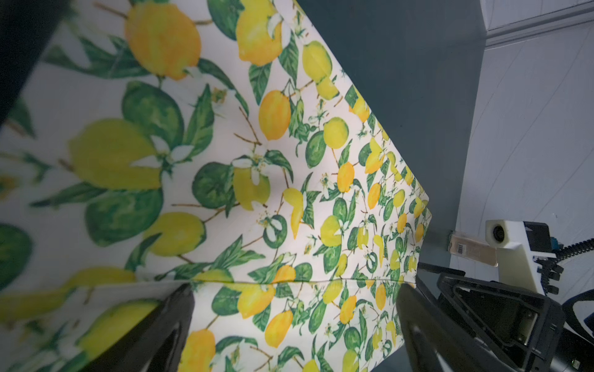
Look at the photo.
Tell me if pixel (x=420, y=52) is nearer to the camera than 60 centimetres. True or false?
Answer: true
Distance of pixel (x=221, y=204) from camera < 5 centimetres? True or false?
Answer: false
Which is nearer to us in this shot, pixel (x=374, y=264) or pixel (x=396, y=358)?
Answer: pixel (x=374, y=264)
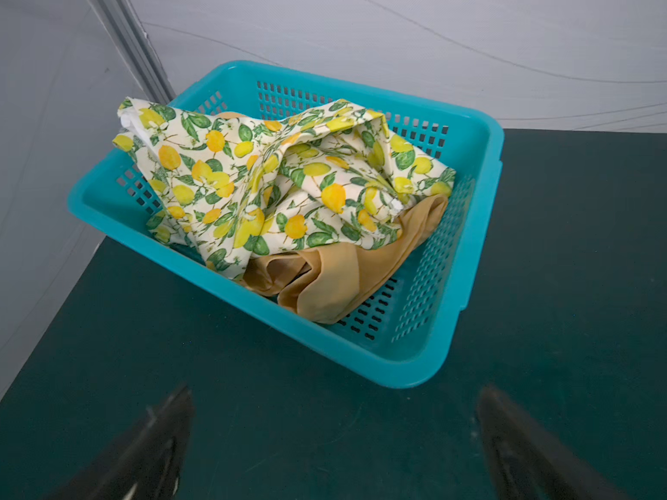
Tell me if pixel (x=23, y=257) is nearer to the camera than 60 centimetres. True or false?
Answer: true
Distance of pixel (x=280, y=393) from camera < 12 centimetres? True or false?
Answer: false
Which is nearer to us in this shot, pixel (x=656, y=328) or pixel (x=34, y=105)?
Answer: pixel (x=656, y=328)
